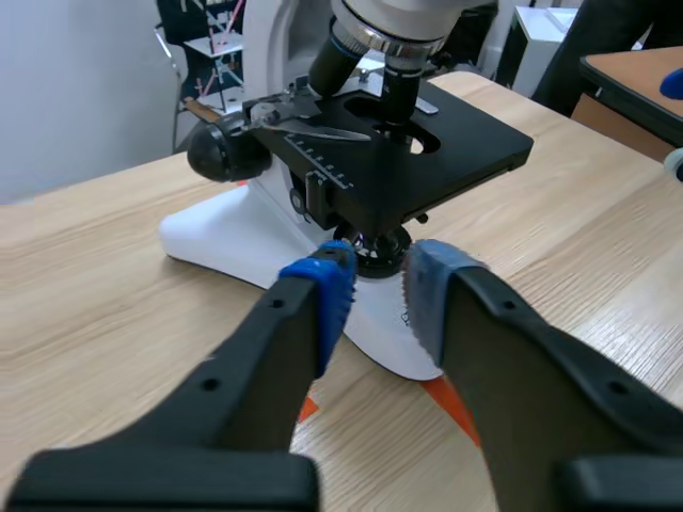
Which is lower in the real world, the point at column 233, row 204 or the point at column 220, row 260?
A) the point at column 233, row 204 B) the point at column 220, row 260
B
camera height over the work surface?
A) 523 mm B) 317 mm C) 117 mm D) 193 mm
B
